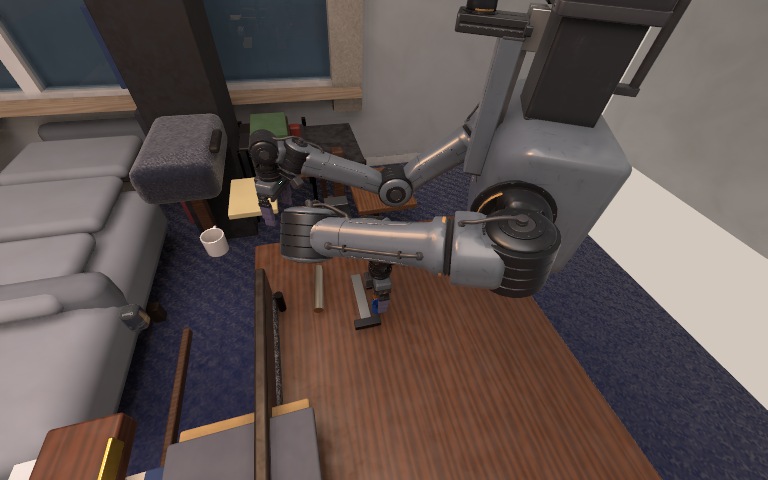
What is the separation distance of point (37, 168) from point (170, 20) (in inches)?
47.83

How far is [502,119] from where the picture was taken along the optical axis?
0.56 meters

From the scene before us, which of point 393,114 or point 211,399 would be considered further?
point 393,114

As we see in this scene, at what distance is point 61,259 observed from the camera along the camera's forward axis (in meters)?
1.33

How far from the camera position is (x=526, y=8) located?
2.42m

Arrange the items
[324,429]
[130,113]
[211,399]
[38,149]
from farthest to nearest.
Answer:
[130,113] > [38,149] > [211,399] > [324,429]

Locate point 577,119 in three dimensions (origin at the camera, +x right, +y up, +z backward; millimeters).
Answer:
(303, 189, -495)

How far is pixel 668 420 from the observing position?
5.149 feet

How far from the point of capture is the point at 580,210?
0.48 m

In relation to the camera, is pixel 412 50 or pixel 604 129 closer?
pixel 604 129

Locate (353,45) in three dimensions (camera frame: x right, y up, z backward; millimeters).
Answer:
(-208, 1326, -2153)

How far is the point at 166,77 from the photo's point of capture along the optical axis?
148.9 centimetres

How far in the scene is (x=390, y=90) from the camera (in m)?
2.58

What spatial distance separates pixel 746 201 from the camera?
2488 mm

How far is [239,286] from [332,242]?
5.641ft

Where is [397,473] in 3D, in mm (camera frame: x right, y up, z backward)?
(32, -559, -756)

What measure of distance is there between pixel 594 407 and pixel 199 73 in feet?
6.71

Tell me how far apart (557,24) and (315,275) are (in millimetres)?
938

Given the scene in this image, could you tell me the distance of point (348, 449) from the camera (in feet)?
2.57

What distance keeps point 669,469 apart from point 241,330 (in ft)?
7.17

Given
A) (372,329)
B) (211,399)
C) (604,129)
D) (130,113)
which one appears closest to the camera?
(604,129)

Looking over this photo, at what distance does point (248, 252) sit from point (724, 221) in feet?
12.52

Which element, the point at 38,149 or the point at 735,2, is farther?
the point at 735,2
